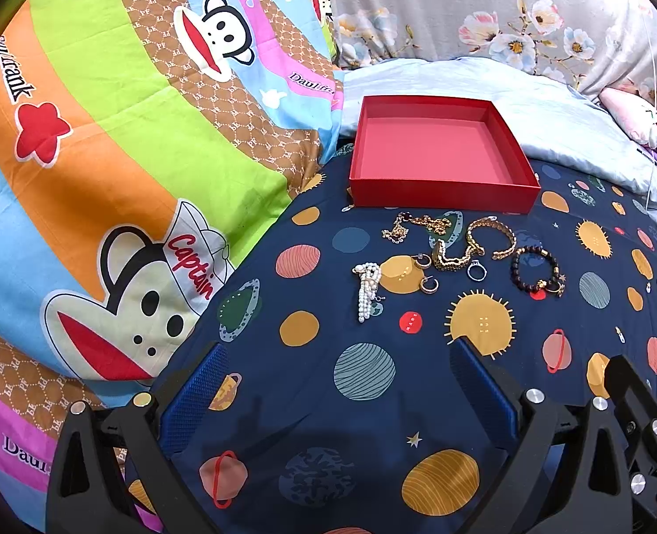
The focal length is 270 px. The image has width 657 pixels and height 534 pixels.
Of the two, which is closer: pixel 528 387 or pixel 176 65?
pixel 528 387

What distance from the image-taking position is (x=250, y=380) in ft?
0.664

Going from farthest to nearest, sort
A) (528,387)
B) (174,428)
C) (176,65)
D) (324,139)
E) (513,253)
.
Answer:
(324,139) > (176,65) > (513,253) > (528,387) > (174,428)

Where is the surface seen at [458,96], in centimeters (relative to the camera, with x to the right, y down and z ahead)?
(33.3, -44.2, 54.2)

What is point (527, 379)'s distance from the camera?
160 millimetres

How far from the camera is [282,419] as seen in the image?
17.8 centimetres

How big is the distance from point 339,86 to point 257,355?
65.8cm

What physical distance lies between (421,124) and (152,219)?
440mm

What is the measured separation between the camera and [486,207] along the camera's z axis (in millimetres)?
286

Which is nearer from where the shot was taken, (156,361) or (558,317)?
(558,317)

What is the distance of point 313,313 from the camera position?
240 mm

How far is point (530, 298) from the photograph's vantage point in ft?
0.677

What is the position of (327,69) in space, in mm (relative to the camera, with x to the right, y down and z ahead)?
(-6, -510, 569)

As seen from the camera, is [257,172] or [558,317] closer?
[558,317]

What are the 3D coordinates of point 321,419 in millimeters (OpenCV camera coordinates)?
(-6, 110, 175)

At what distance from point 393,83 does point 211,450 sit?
2.907 feet

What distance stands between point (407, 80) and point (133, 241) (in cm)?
85.4

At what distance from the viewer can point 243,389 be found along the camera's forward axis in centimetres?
19.8

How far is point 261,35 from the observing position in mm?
437

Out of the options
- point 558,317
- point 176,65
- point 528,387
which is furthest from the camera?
point 176,65

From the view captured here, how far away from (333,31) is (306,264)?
100.3 cm

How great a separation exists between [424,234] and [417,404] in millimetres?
181

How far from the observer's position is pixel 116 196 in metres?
0.183
